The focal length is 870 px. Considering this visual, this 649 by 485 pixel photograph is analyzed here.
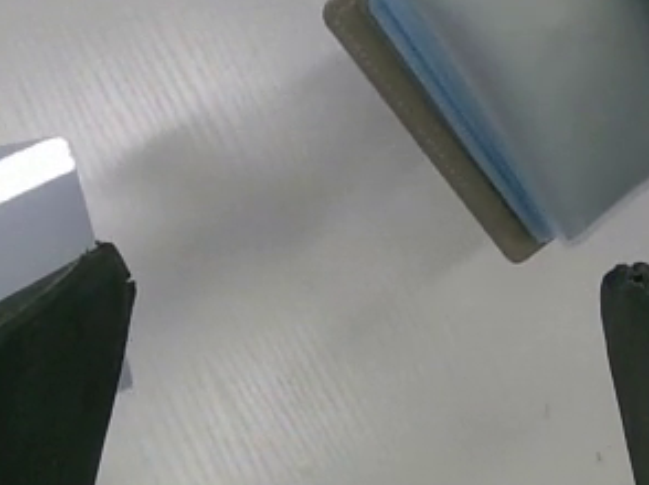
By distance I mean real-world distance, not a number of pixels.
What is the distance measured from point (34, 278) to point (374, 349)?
0.411 feet

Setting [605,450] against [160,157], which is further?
[605,450]

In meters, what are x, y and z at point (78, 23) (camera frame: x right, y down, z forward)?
(-0.082, -0.074, 0.293)

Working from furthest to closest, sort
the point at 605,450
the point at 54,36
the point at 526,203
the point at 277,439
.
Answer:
the point at 605,450
the point at 277,439
the point at 54,36
the point at 526,203

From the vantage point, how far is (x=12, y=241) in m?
0.277

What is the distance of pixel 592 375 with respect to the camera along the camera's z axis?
0.385 meters

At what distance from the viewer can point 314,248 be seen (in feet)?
1.069

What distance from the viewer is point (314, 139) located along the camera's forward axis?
13.03 inches

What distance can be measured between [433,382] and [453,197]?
76 mm

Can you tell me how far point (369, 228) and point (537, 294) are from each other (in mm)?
89

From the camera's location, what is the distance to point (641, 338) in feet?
0.414

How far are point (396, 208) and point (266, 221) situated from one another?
5.7 cm

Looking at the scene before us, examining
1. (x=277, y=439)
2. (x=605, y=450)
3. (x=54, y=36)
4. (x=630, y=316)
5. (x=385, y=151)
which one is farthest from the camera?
(x=605, y=450)

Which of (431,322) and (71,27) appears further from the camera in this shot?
(431,322)

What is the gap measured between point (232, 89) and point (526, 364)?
0.554 ft

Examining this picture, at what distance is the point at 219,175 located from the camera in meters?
0.311

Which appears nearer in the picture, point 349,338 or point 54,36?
point 54,36

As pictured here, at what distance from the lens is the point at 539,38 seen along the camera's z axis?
8.16 inches

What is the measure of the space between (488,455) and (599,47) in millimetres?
196

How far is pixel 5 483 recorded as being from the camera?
11.4 centimetres

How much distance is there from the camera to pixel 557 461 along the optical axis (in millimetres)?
370

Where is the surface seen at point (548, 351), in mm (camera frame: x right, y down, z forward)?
(98, 48, 374)

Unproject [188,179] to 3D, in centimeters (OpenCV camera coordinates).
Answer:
(-4.7, -2.2, 30.6)
